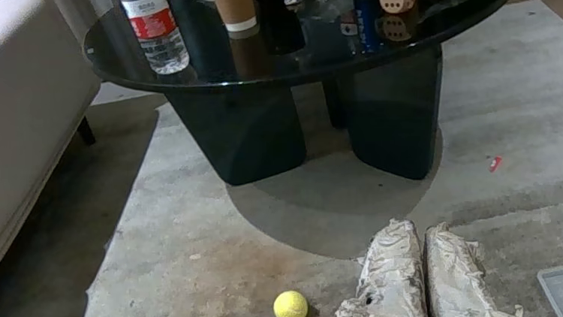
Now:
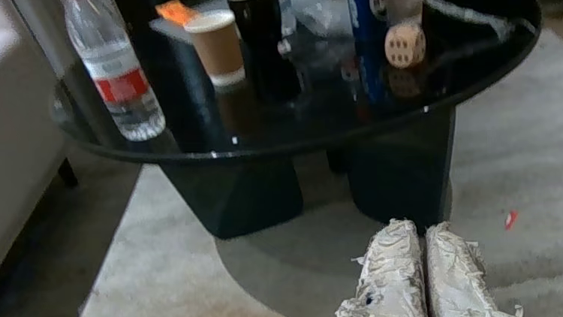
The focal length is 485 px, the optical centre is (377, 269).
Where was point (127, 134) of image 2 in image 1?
[157, 68]
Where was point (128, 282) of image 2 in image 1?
[148, 223]
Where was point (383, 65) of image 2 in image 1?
[378, 15]
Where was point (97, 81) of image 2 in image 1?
[134, 19]
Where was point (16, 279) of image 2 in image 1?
[45, 222]
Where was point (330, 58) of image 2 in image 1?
[331, 11]
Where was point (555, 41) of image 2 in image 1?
[543, 9]
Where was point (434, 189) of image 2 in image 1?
[425, 139]
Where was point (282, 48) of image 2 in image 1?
[288, 0]
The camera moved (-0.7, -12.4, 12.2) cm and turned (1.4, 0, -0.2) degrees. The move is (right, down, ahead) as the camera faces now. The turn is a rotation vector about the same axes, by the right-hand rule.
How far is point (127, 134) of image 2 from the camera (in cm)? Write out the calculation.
Same point in image 1: (157, 68)
Lens distortion: small
Corrected for the turn = (157, 68) rotated by (-1.4, 0, 0.2) degrees = (160, 81)
Parallax in y = 81 - 134 = -53 px
Pixels from centre = 81 - 269 = -188 px
Depth = (focal length * move down - pixels from centre * move ahead) / parallax = (485 * (-12.4) - (-188) * 12.2) / (-53) = (-6014 - (-2293.6)) / (-53) = -3720.4 / (-53) = 70.2 cm
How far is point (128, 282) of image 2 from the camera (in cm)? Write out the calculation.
Same point in image 1: (148, 223)
Lens distortion: small
Corrected for the turn = (148, 223) rotated by (-1.4, 0, 0.2) degrees = (149, 234)
Parallax in y = 234 - 282 = -48 px
Pixels from centre = 234 - 269 = -35 px
Depth = (focal length * move down - pixels from centre * move ahead) / parallax = (485 * (-12.4) - (-35) * 12.2) / (-48) = (-6014 - (-427)) / (-48) = -5587 / (-48) = 116.4 cm
